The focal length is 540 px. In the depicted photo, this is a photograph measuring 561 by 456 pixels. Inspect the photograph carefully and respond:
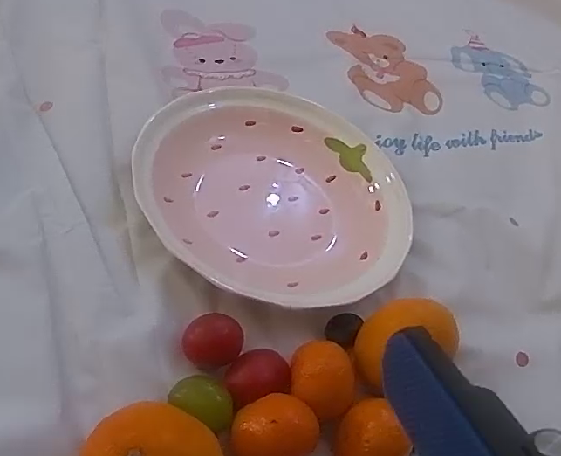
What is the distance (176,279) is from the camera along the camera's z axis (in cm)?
30.8

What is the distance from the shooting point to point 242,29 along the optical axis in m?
0.51

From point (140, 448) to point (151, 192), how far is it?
0.567 ft

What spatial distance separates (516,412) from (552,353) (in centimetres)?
6.1

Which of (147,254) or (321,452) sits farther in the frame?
(147,254)

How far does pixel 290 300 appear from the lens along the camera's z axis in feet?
1.00

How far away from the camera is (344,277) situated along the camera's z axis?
34.7 centimetres

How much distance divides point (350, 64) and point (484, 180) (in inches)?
6.79

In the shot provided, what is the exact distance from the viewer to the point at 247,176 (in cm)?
39.2

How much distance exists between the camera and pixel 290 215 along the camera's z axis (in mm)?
381

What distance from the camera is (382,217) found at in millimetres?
385

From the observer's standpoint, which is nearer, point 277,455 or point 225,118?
point 277,455

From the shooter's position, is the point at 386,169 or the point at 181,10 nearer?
the point at 386,169

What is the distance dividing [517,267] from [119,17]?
16.11 inches

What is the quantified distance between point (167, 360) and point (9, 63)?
0.28m

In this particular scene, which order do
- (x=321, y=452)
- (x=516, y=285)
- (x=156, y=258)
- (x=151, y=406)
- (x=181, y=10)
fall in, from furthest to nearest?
(x=181, y=10) > (x=516, y=285) > (x=156, y=258) > (x=321, y=452) > (x=151, y=406)

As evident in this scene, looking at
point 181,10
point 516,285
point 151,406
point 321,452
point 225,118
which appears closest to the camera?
point 151,406

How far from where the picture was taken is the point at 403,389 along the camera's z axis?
0.11m

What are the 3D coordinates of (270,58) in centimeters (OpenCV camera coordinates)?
(-0.6, -15.6, 48.6)

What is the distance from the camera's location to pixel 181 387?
0.25 m

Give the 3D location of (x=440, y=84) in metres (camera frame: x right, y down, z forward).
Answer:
(0.170, -0.141, 0.527)

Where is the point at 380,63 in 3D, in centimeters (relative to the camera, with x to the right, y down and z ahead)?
(10.7, -16.3, 52.6)

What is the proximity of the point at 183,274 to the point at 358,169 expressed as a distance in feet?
0.56
